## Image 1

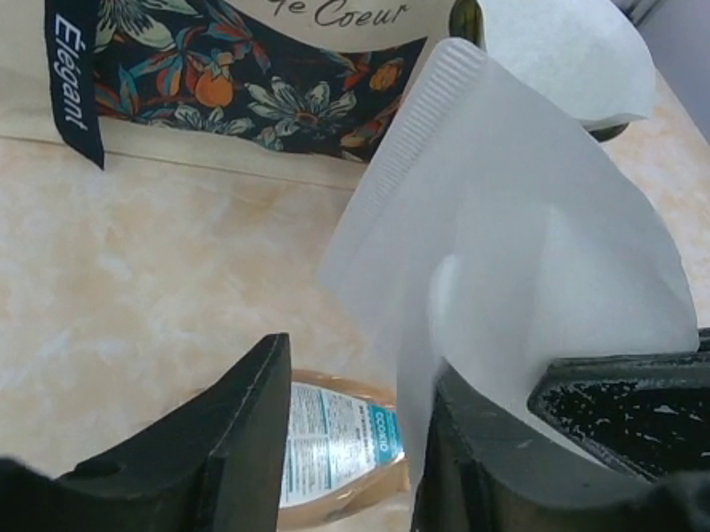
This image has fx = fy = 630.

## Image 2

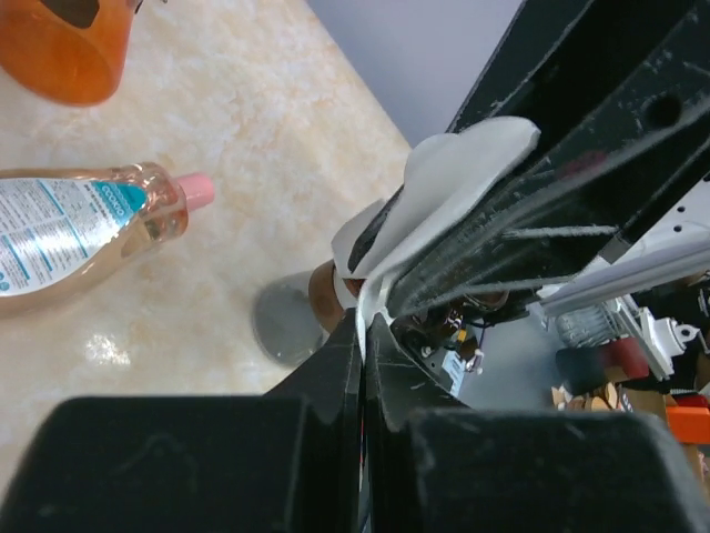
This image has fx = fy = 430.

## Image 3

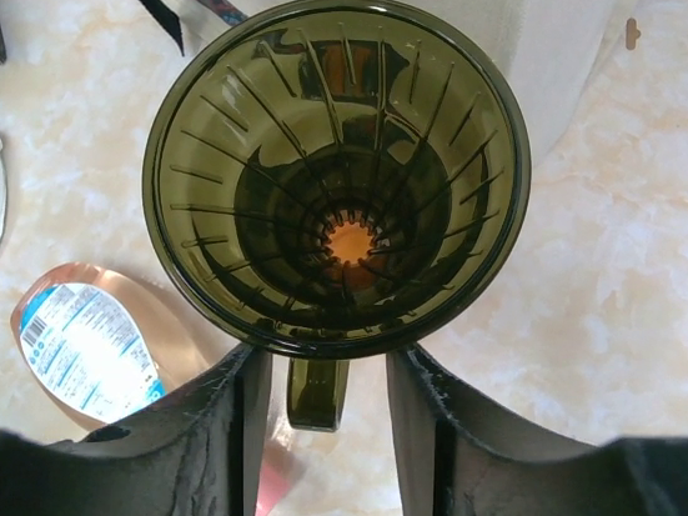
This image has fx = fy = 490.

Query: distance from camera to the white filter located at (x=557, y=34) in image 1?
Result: 0.292 m.
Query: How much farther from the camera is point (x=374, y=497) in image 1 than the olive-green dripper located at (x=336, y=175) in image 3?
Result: 0.168 m.
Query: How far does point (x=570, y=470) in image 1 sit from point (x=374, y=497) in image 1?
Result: 0.303 m.
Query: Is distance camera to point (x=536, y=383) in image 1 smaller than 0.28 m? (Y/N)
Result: Y.
